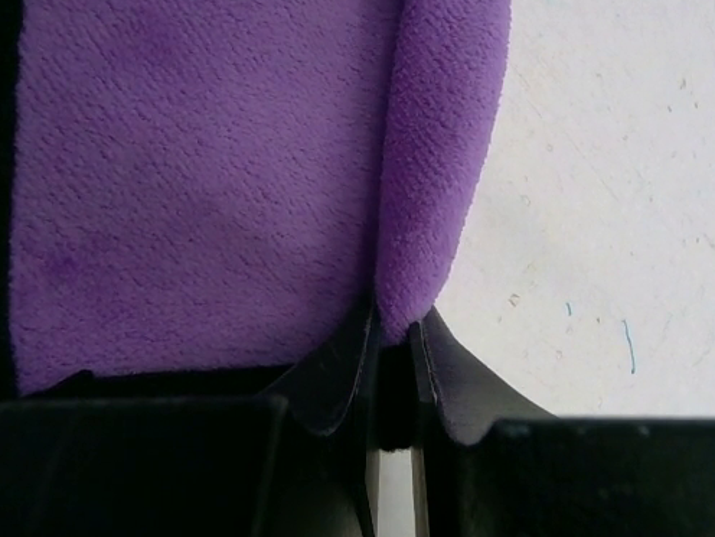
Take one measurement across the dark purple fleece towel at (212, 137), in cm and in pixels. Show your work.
Physical size ≈ 10.7 cm
Edges: (18, 137), (487, 137)
Size in pixels = 487 − 18 = 469 px
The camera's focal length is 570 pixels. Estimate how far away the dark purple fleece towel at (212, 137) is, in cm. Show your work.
Distance = focal length × physical size ÷ size in pixels = 570 × 10.7 ÷ 469 = 13.0 cm
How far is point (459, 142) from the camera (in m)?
0.146
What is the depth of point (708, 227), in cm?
28.8
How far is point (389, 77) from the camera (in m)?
0.157
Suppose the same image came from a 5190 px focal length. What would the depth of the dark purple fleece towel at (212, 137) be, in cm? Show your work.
Distance = focal length × physical size ÷ size in pixels = 5190 × 10.7 ÷ 469 = 118.4 cm
